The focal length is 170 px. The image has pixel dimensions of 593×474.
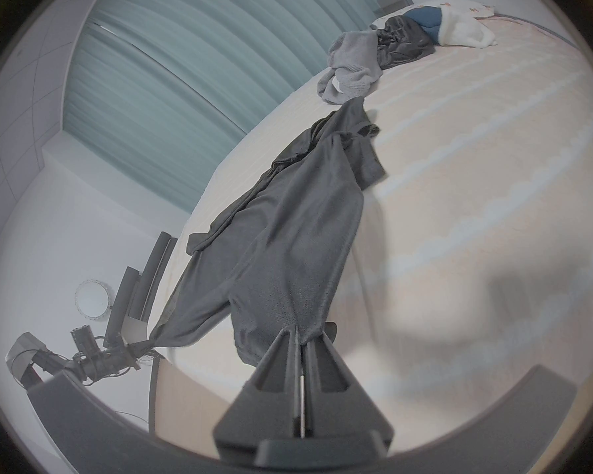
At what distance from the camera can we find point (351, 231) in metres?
0.131

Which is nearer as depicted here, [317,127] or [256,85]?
[317,127]

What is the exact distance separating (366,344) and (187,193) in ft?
8.369

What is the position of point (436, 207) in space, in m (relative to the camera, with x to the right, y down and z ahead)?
(0.105, -0.022, 0.105)

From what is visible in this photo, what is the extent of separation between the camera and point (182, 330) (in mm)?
255

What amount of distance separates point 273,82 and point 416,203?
1572 millimetres

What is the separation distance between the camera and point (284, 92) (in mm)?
1148

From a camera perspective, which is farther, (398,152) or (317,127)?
(317,127)

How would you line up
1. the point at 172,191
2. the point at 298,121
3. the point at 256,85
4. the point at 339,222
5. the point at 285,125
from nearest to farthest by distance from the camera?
1. the point at 339,222
2. the point at 298,121
3. the point at 285,125
4. the point at 256,85
5. the point at 172,191

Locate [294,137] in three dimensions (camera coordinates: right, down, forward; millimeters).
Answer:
(-6, -238, 375)

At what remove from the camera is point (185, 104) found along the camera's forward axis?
1.152 metres

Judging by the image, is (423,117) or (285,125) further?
(285,125)

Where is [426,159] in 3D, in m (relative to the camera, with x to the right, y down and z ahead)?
(0.120, -0.071, 0.126)

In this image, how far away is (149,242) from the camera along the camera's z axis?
2053mm

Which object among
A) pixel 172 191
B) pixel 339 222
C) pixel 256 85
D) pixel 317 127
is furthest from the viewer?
pixel 172 191

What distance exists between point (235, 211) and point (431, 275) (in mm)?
347

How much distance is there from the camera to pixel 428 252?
98 mm

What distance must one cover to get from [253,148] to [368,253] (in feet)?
2.214

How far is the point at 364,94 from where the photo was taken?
0.844 feet

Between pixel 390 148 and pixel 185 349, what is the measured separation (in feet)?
1.458

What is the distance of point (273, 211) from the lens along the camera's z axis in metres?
0.253

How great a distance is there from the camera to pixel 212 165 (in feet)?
5.624
